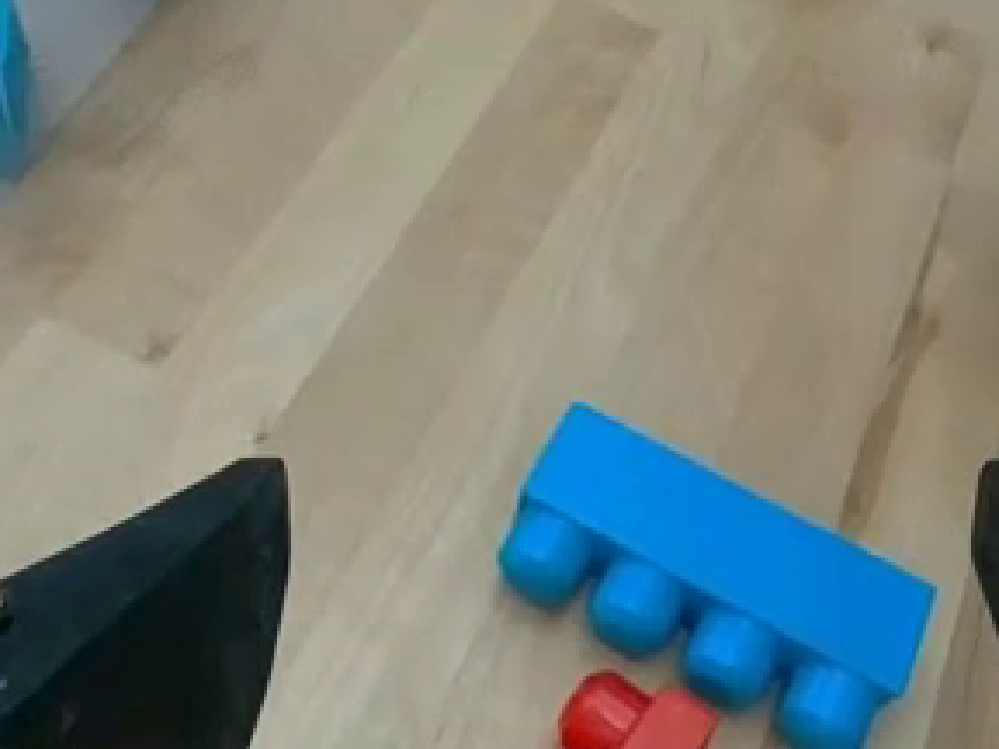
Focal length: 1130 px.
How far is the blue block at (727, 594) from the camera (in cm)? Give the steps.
Real size ≈ 12.9 cm
Opposite edges: (524, 488), (905, 688)
Apparent size = √((905 - 524)² + (688 - 488)²) = 430 px
Distance from the camera = focal length · real size / apparent size = 1130 · 12.9 / 430 = 33.9 cm
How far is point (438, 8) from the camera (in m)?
0.509
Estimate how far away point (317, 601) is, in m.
0.362
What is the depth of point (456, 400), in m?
0.404
